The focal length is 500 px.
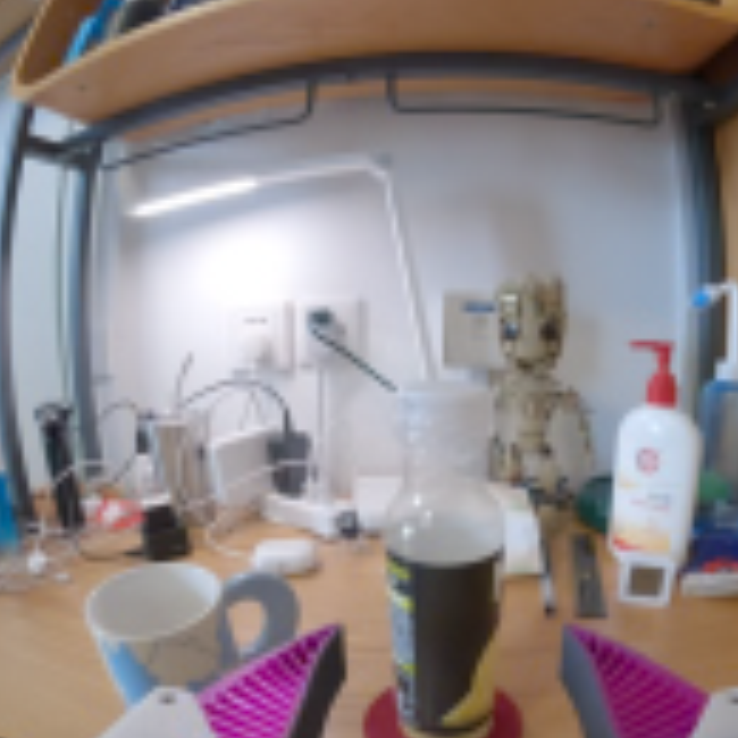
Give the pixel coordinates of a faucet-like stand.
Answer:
(411,258)

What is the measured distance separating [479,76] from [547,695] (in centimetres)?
56.5

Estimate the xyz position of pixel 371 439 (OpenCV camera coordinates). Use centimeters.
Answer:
(0.2, 9.0, 63.6)

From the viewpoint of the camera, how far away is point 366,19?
39.5 cm

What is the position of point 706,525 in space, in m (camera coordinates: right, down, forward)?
(0.317, 0.141, 0.373)

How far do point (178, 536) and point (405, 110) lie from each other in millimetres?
495

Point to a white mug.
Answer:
(173, 621)

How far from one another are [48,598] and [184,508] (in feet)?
0.628

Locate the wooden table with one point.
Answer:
(36, 701)

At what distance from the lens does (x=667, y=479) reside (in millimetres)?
342

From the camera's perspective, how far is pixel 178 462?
0.511 m

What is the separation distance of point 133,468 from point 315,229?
0.415 meters

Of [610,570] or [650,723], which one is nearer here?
[650,723]

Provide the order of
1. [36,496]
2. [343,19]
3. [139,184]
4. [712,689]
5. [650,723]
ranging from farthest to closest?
1. [139,184]
2. [36,496]
3. [343,19]
4. [712,689]
5. [650,723]

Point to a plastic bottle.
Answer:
[445,604]

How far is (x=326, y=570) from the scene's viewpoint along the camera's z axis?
425 millimetres

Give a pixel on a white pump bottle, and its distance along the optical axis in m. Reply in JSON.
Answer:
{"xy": [655, 462], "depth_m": 0.348}

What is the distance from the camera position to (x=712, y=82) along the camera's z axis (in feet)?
1.313

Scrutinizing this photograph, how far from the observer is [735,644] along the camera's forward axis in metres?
0.232

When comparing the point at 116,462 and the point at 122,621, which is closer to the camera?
the point at 122,621

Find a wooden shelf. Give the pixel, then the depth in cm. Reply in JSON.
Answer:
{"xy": [377, 19], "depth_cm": 39.5}

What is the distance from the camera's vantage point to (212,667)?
212mm

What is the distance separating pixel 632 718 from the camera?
75mm
